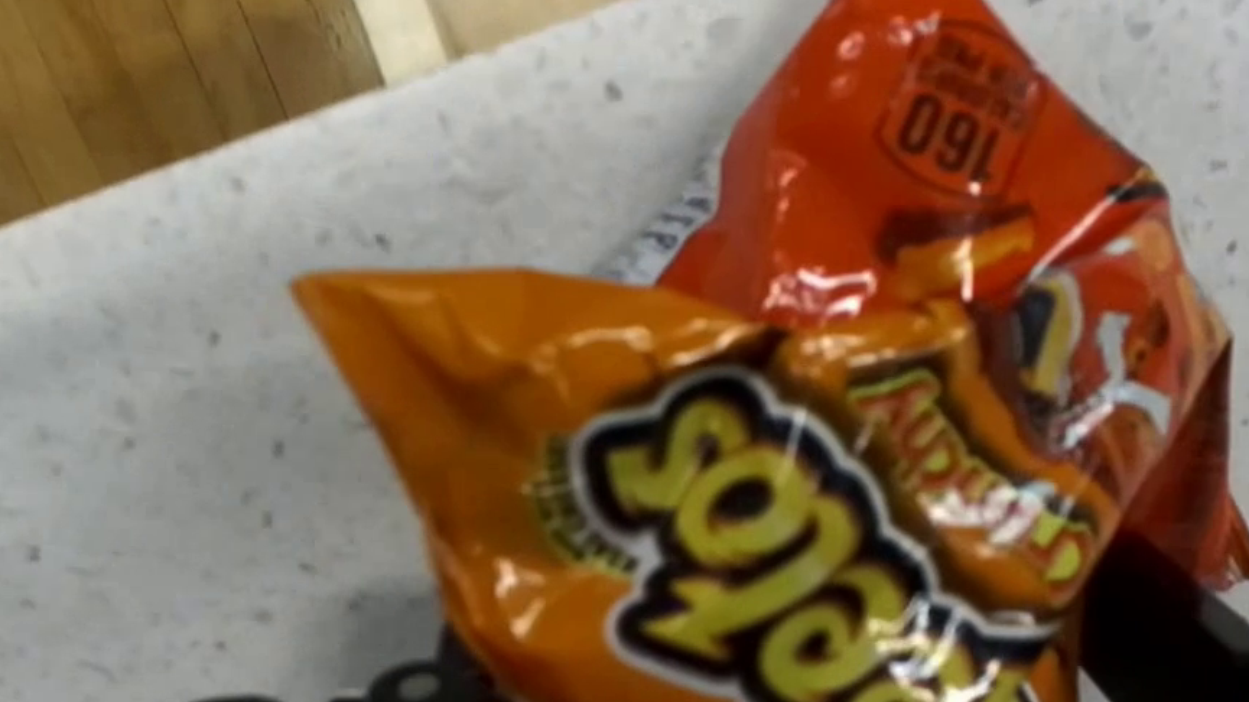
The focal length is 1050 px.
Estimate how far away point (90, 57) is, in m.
0.91
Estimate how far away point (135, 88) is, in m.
0.92
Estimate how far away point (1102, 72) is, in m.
0.15
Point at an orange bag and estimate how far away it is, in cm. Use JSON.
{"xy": [781, 454], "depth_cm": 10.2}
